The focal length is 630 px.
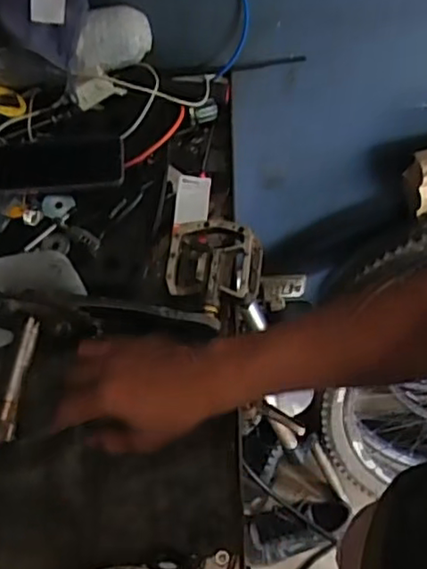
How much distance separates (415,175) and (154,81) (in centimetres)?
48.7

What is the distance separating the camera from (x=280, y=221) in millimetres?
1218

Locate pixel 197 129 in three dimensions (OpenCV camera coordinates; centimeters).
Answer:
(-2.2, -21.2, 85.4)

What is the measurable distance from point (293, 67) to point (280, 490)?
0.922 meters

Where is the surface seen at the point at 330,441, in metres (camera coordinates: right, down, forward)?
(0.234, 0.313, 1.277)

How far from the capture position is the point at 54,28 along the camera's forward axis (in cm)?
78.2

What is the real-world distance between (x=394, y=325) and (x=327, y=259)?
798 millimetres

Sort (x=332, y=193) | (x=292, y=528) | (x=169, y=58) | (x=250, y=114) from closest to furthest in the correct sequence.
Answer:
(x=169, y=58), (x=250, y=114), (x=332, y=193), (x=292, y=528)

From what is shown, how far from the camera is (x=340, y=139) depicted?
1056 mm

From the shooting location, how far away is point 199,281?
0.692 meters

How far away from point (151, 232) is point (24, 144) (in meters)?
0.203

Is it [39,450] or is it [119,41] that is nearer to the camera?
[39,450]

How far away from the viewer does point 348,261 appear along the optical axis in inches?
50.70

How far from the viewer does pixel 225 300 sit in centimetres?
67.7

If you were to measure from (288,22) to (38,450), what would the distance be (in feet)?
2.138

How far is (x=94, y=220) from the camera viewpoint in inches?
27.31

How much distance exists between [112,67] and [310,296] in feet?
2.420

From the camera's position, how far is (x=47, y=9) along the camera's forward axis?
2.489 ft

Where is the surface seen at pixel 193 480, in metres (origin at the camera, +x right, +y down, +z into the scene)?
(-0.018, 0.182, 0.595)

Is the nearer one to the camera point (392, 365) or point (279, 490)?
point (392, 365)

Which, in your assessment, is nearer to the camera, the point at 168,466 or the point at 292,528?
the point at 168,466

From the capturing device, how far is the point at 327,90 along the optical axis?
96.7cm

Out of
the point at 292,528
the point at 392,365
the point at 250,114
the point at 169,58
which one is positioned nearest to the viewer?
the point at 392,365
